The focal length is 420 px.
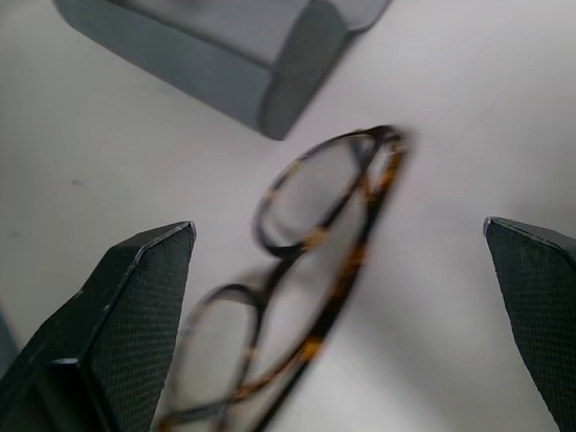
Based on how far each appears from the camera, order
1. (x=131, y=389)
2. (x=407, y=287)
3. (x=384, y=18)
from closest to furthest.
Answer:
1. (x=131, y=389)
2. (x=407, y=287)
3. (x=384, y=18)

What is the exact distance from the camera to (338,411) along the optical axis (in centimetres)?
12.5

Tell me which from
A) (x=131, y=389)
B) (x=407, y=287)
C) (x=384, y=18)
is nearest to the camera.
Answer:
(x=131, y=389)

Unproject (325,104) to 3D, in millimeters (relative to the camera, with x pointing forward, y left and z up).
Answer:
(168, -15, 46)

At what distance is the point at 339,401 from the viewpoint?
0.13 meters

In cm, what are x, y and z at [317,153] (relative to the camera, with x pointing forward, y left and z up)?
(16.1, -1.2, 2.5)

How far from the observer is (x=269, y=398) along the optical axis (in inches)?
5.29

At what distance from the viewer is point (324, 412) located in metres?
0.13

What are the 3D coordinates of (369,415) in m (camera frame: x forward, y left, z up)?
(0.120, -0.024, -0.058)

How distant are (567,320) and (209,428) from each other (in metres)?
0.11

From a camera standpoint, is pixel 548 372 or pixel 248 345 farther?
pixel 248 345

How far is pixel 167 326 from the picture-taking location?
0.08 metres

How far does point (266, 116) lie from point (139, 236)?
90 millimetres

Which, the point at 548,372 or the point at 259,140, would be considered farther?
the point at 259,140

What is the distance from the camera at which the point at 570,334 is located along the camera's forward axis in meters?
0.07

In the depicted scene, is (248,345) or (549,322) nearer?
(549,322)

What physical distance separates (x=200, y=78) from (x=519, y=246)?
135 mm

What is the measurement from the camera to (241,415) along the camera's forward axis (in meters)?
0.14

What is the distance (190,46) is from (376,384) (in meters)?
0.14

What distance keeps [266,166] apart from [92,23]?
12.1 centimetres

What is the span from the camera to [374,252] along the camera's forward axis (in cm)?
13.8

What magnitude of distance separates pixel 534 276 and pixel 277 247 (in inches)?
3.53

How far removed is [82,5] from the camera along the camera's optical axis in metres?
0.20
